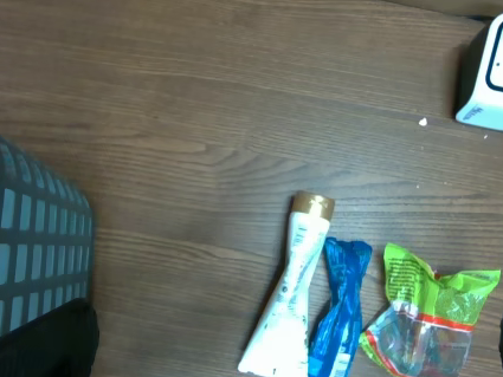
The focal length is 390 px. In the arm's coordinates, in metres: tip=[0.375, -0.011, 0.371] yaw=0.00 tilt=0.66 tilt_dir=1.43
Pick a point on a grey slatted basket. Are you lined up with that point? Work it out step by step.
Grey slatted basket: pixel (2, 226)
Spot straight below the gripper: (255, 272)
Gap right in the picture ≈ -0.168 m
Gap up in the picture ≈ 0.033 m
Picture right, in the arm's axes = (cos(yaw), sin(yaw)) = (cos(0.00), sin(0.00)) = (1.000, 0.000)
Picture up, in the arm's axes = (-sin(yaw), cos(yaw)) = (0.000, 1.000)
Move = gap right × picture right + gap up × picture up = -0.168 × (1.000, 0.000) + 0.033 × (0.000, 1.000) = (-0.168, 0.033) m
Target = tip + move = (0.375, -0.011) + (-0.168, 0.033) = (0.207, 0.022) m
Distance to move = √((-0.168)² + 0.033²) = 0.171 m
Lined up (within 0.02 m)? 0.171 ≥ 0.02, so no
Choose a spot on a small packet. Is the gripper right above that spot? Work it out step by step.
Small packet: pixel (416, 339)
Spot straight below the gripper: (255, 272)
Gap right in the picture ≈ 0.177 m
Gap up in the picture ≈ -0.070 m
Picture right, in the arm's axes = (cos(yaw), sin(yaw)) = (cos(0.00), sin(0.00)) = (1.000, 0.000)
Picture up, in the arm's axes = (-sin(yaw), cos(yaw)) = (0.000, 1.000)
Move = gap right × picture right + gap up × picture up = 0.177 × (1.000, 0.000) + (-0.070) × (0.000, 1.000) = (0.177, -0.070) m
Target = tip + move = (0.375, -0.011) + (0.177, -0.070) = (0.552, -0.081) m
Distance to move = √(0.177² + (-0.070)²) = 0.190 m
Lined up (within 0.02 m)? 0.190 ≥ 0.02, so no
